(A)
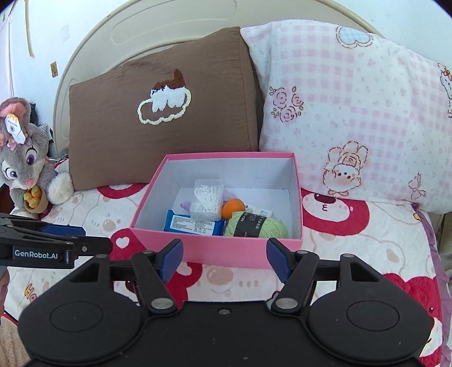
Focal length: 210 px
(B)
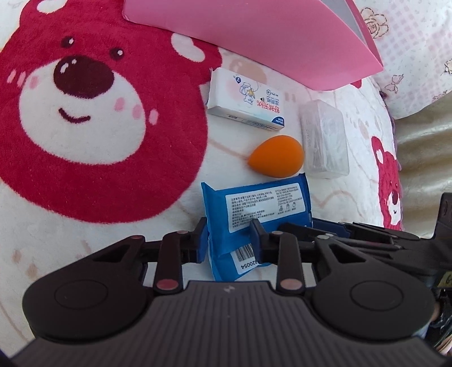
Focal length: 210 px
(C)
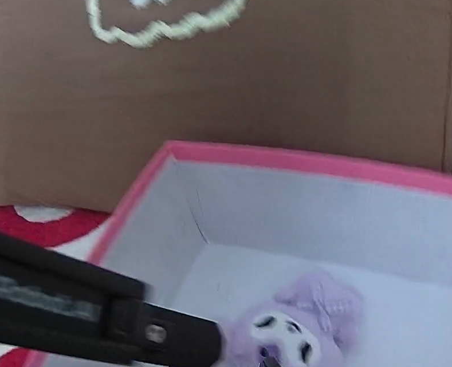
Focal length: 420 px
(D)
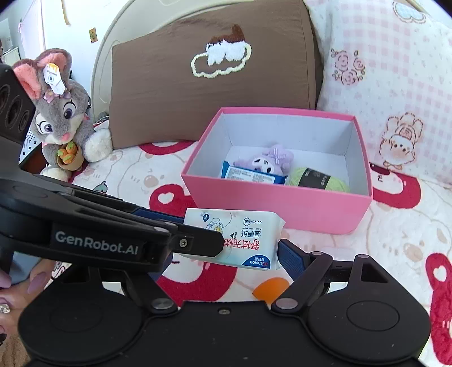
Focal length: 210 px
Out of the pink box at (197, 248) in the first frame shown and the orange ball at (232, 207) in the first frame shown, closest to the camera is the pink box.
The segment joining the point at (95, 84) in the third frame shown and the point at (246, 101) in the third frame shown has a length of 11.3 cm.
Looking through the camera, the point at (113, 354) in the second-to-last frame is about 8.1 cm away.
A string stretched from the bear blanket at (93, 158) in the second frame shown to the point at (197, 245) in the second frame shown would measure 9.3 cm.
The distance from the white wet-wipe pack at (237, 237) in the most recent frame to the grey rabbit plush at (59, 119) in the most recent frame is 57.2 cm.
